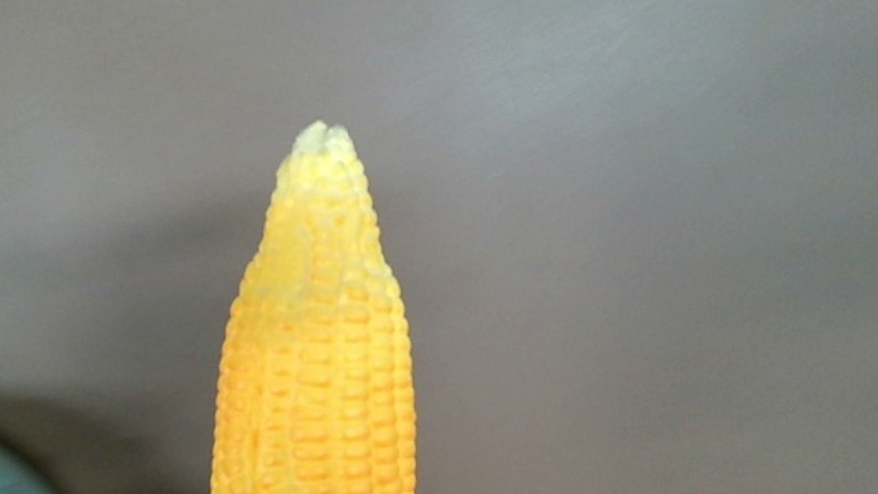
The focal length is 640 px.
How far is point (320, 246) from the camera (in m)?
0.13
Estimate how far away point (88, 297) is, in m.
0.38
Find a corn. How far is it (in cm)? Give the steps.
Position in the image: (313, 446)
Endpoints: (216, 425), (414, 431)
Size in pixels = sqrt((414 - 216)^2 + (431 - 425)^2) = 198 px
Physical size: about 4.1 cm
Distance = focal length * physical size / size in pixels = 640 * 4.1 / 198 = 13.3 cm
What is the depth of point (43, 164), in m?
0.35
